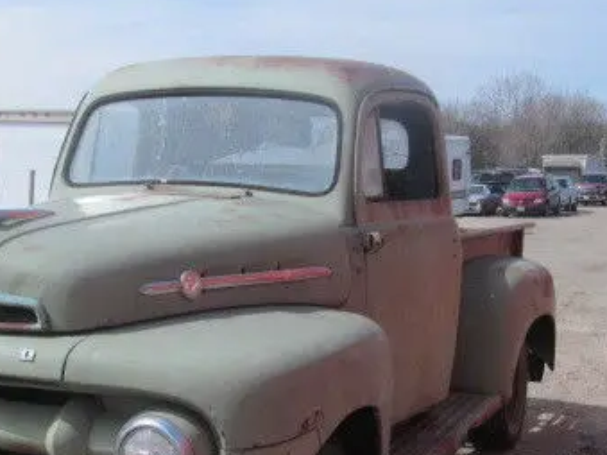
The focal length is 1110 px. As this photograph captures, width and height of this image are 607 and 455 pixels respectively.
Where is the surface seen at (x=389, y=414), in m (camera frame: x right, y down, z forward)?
(0.32, 0.70, 4.18)

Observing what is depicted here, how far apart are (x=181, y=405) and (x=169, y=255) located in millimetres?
705

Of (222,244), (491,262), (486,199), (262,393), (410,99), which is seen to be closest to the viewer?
(262,393)

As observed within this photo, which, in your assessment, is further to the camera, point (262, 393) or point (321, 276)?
point (321, 276)

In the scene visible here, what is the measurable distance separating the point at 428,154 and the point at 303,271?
1.48m

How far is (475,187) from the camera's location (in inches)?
1693

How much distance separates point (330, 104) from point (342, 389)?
5.14ft

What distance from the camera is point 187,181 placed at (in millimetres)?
4843

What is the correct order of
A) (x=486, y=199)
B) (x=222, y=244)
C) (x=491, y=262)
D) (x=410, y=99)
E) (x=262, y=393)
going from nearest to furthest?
(x=262, y=393), (x=222, y=244), (x=410, y=99), (x=491, y=262), (x=486, y=199)

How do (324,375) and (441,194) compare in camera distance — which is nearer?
(324,375)

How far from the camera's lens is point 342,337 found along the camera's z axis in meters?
3.86

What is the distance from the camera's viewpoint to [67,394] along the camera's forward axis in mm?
3529

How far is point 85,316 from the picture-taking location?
3550 millimetres

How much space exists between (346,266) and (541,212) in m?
40.7

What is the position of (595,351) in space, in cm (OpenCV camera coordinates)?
(274, 117, 1062)

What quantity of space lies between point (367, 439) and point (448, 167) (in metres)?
1.91

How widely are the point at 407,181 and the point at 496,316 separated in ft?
4.08

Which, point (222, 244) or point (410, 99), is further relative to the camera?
point (410, 99)

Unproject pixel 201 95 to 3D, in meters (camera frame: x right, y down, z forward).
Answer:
(-0.46, -0.59, 5.05)

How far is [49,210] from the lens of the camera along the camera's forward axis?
423cm

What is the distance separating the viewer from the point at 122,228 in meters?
3.96

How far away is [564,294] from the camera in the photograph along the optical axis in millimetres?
15677

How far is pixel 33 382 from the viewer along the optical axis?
340cm
